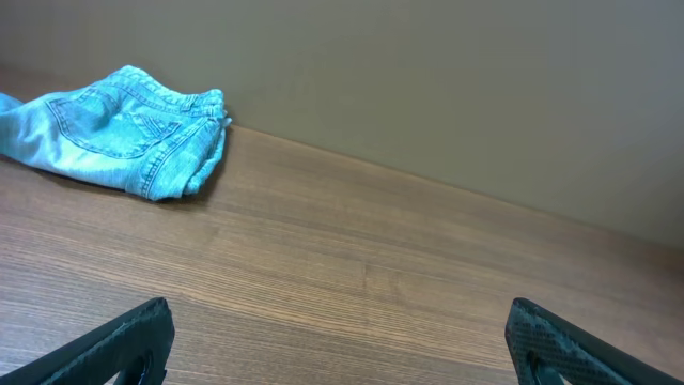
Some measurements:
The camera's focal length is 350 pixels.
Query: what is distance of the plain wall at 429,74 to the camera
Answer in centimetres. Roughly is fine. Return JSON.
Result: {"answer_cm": 54}
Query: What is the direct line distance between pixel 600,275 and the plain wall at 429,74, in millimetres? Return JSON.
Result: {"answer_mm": 408}
